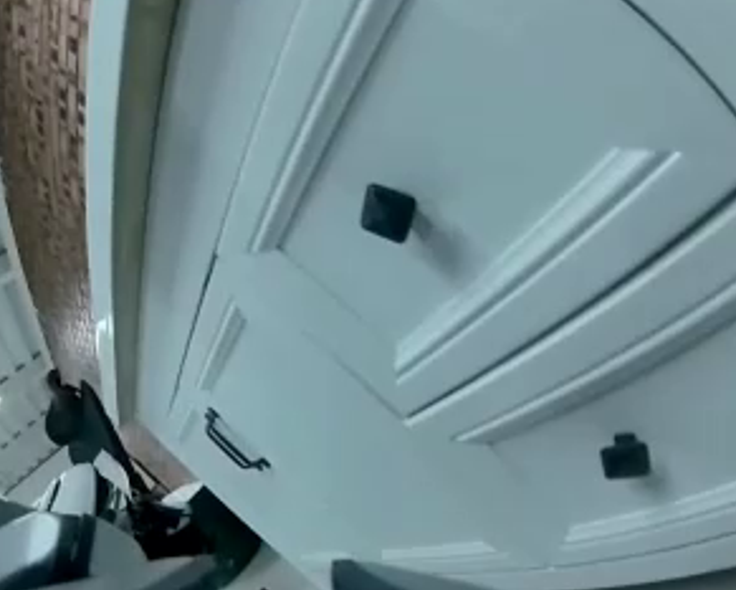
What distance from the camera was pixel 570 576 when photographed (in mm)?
315

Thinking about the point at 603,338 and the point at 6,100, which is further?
the point at 6,100

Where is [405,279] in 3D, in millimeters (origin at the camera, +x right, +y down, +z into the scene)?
(25, -10, 258)

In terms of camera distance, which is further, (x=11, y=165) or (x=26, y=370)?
(x=26, y=370)

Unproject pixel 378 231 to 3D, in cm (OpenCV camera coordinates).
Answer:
(0.6, -3.7, 23.0)

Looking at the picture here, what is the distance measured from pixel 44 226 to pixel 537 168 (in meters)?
2.179

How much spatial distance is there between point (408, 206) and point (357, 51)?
8.6 cm

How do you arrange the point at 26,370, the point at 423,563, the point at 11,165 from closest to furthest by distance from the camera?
the point at 423,563
the point at 11,165
the point at 26,370

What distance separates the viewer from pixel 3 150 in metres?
1.362

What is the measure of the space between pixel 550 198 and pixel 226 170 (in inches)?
8.42

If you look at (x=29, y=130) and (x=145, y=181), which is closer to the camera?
(x=145, y=181)

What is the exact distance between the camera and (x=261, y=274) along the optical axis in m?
0.310

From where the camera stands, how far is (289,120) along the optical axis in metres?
0.227

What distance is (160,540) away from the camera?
0.786 metres

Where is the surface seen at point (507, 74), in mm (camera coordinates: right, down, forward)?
(68, -104, 176)

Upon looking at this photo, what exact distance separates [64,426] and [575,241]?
149.9 cm

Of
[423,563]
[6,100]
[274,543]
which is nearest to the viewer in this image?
[423,563]

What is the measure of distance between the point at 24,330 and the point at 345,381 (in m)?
4.132

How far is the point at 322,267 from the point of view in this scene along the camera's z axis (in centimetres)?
28.1

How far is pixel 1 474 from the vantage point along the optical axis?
10.542 feet

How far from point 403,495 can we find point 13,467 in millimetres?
5876

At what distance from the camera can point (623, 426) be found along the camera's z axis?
0.769 ft

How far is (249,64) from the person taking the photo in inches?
8.71
